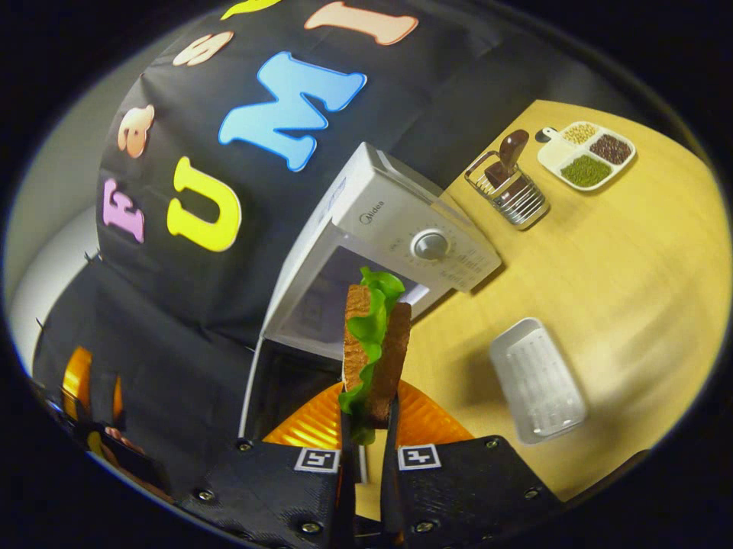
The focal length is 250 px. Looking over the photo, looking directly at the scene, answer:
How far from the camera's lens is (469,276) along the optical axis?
1.071 ft

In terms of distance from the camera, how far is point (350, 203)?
24.2cm

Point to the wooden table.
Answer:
(610, 306)

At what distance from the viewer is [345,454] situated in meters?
0.064

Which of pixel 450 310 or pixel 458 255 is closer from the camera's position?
pixel 458 255

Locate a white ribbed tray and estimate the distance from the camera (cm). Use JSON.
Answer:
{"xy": [537, 379], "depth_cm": 20.4}

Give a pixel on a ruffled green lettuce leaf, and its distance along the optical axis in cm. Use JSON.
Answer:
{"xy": [372, 329], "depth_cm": 10.6}

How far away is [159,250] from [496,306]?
103.1 centimetres

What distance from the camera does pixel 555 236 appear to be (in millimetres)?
264

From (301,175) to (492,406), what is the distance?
66.6 cm

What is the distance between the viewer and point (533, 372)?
21.4 centimetres

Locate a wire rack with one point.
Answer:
[515,200]

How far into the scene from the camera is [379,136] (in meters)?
0.491

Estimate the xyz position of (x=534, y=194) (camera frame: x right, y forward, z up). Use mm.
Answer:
(233, 265, 128)

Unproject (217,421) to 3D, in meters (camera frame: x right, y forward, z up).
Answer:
(-0.777, 0.863, -0.858)

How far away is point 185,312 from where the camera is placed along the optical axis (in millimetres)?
758

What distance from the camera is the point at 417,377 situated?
38.9cm

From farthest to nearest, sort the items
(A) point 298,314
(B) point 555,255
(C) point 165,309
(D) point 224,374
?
(D) point 224,374
(C) point 165,309
(A) point 298,314
(B) point 555,255

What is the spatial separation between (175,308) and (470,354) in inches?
39.52

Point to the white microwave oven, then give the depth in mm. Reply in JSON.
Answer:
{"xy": [404, 229], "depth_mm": 267}

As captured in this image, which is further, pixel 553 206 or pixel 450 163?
pixel 450 163

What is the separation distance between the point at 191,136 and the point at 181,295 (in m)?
0.649
